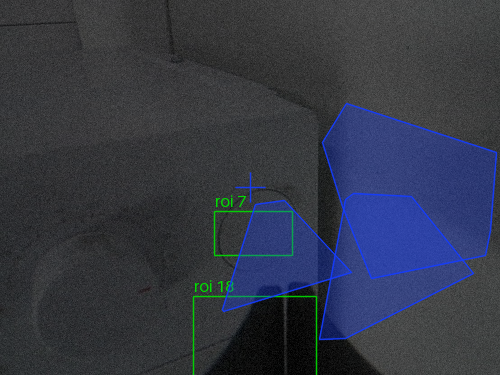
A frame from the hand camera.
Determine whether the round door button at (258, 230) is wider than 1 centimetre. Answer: yes
